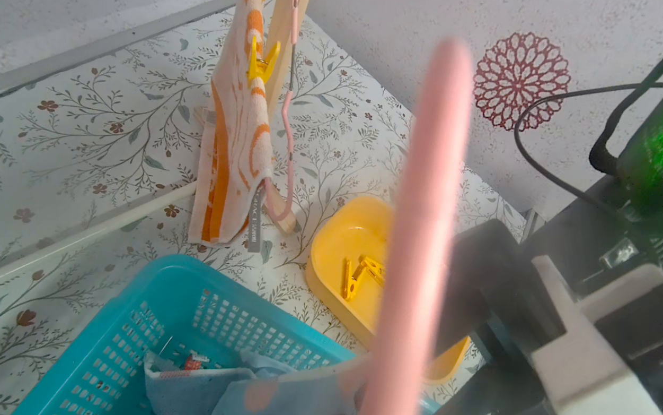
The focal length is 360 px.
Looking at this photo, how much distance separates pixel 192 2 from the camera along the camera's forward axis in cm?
69.3

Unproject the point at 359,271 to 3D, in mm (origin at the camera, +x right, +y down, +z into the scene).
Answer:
(41, 90, 519)

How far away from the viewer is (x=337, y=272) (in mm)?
510

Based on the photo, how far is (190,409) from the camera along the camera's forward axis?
1.164 feet

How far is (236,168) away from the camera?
383mm

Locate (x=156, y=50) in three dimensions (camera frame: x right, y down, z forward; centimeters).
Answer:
(-26.6, -22.4, 60.0)

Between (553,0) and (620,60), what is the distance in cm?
14.2

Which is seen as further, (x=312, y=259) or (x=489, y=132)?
(x=489, y=132)

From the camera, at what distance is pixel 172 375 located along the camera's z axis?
0.36m

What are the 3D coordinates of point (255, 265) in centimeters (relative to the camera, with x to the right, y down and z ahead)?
(-9.6, 7.1, 46.7)

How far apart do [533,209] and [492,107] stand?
24.2 cm

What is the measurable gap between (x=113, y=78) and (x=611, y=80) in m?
0.77

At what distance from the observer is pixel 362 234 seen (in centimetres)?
55.4

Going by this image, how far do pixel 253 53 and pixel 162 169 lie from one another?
243mm

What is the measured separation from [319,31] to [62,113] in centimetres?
46.1

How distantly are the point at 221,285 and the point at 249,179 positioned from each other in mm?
100

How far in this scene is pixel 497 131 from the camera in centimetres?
72.5

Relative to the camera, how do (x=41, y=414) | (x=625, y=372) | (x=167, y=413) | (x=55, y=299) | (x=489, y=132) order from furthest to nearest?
(x=489, y=132) > (x=55, y=299) > (x=167, y=413) > (x=41, y=414) > (x=625, y=372)

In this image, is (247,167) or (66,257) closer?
(247,167)

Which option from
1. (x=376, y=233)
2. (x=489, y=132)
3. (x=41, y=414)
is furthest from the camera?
(x=489, y=132)

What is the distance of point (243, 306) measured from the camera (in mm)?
347

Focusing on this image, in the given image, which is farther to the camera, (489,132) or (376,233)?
(489,132)

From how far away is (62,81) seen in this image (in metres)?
0.52
